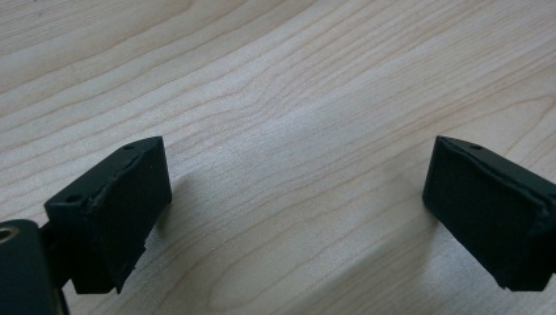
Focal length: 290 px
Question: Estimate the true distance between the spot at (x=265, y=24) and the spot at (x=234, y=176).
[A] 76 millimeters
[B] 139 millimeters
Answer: [A] 76 millimeters

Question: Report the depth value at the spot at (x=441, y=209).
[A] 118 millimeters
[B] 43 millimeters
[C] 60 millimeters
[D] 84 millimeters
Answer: [D] 84 millimeters

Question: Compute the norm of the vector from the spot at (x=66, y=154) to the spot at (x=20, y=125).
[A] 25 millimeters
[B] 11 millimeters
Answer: [A] 25 millimeters

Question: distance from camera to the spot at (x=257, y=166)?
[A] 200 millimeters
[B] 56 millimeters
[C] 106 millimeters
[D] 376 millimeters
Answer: [C] 106 millimeters

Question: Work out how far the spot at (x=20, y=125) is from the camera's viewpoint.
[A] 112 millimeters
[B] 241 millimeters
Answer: [A] 112 millimeters

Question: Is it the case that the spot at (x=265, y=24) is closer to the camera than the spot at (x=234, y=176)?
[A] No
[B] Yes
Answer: [A] No

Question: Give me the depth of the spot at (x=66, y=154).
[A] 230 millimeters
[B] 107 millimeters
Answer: [B] 107 millimeters

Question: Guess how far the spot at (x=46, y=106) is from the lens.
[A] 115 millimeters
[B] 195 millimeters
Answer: [A] 115 millimeters

